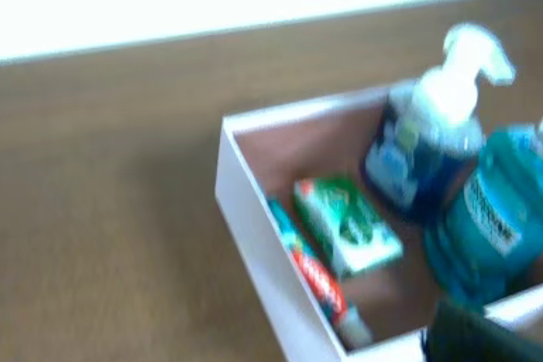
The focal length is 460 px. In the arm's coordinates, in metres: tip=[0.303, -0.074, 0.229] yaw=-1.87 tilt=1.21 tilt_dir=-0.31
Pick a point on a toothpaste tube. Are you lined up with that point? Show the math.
Toothpaste tube: at (342, 314)
Going straight down, the gripper lands: below the image
Error right in the image ≈ 0.104 m
Error up in the image ≈ 0.107 m
Image right, in the arm's axes = (cos(yaw), sin(yaw)) = (cos(-1.87), sin(-1.87)) = (-0.295, -0.956)
Image up, in the arm's axes = (-sin(yaw), cos(yaw)) = (0.956, -0.295)
Move = error right · image right + error up · image up = 0.104 · (-0.295, -0.956) + 0.107 · (0.956, -0.295) = (0.072, -0.131) m
Target = tip + move = (0.303, -0.074) + (0.072, -0.131) = (0.375, -0.205) m
Distance to move = √(0.072² + (-0.131)²) = 0.149 m
Lined up (within 0.02 m)? 0.149 ≥ 0.02, so no
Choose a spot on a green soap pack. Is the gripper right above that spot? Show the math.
Green soap pack: at (357, 238)
Going straight down, the gripper lands: below the image
Error right in the image ≈ 0.123 m
Error up in the image ≈ 0.164 m
Image right, in the arm's axes = (cos(yaw), sin(yaw)) = (cos(-1.87), sin(-1.87)) = (-0.295, -0.956)
Image up, in the arm's axes = (-sin(yaw), cos(yaw)) = (0.956, -0.295)
Move = error right · image right + error up · image up = 0.123 · (-0.295, -0.956) + 0.164 · (0.956, -0.295) = (0.120, -0.166) m
Target = tip + move = (0.303, -0.074) + (0.120, -0.166) = (0.423, -0.240) m
Distance to move = √(0.120² + (-0.166)²) = 0.205 m
Lined up (within 0.02 m)? 0.205 ≥ 0.02, so no
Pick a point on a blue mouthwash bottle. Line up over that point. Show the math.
Blue mouthwash bottle: at (521, 207)
Going straight down, the gripper lands: below the image
Error right in the image ≈ 0.200 m
Error up in the image ≈ 0.134 m
Image right, in the arm's axes = (cos(yaw), sin(yaw)) = (cos(-1.87), sin(-1.87)) = (-0.295, -0.956)
Image up, in the arm's axes = (-sin(yaw), cos(yaw)) = (0.956, -0.295)
Move = error right · image right + error up · image up = 0.200 · (-0.295, -0.956) + 0.134 · (0.956, -0.295) = (0.069, -0.231) m
Target = tip + move = (0.303, -0.074) + (0.069, -0.231) = (0.372, -0.305) m
Distance to move = √(0.069² + (-0.231)²) = 0.241 m
Lined up to begin with (within 0.02 m)? 0.241 ≥ 0.02, so no
